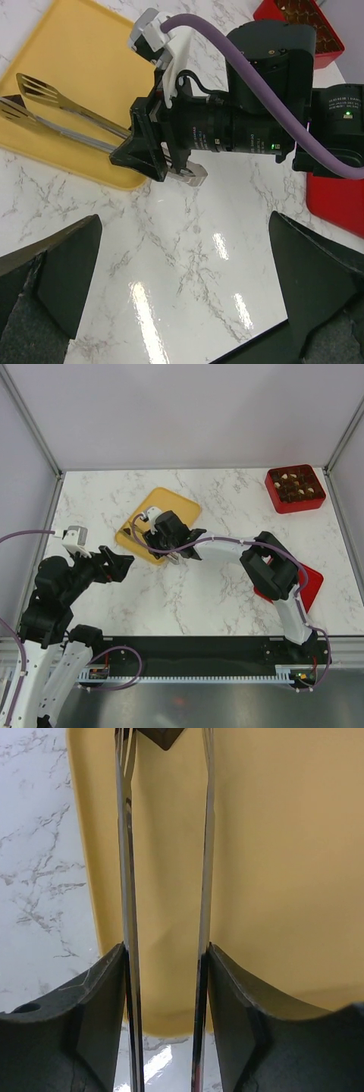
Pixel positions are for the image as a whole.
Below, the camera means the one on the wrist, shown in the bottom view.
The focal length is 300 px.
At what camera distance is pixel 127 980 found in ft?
0.45

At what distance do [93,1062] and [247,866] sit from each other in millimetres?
139

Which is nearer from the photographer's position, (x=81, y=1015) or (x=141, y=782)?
(x=81, y=1015)

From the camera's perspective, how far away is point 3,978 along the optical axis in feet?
0.64

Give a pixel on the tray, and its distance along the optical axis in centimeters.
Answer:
[293, 841], 18.0 centimeters

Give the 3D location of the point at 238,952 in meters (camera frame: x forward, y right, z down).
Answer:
(0.181, 0.034, 0.025)

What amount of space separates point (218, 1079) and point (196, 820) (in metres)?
0.16

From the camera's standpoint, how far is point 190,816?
0.18 m

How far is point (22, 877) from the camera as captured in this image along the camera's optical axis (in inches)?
7.66

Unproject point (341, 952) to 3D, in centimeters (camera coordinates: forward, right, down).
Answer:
(17.7, 9.3, 2.5)

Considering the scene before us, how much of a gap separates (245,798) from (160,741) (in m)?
0.06

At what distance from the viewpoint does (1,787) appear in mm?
197

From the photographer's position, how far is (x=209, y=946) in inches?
5.58

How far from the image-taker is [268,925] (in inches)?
7.09

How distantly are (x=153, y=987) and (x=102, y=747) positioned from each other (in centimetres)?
15.8

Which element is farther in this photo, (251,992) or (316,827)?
(316,827)

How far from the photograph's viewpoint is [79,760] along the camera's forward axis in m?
0.19
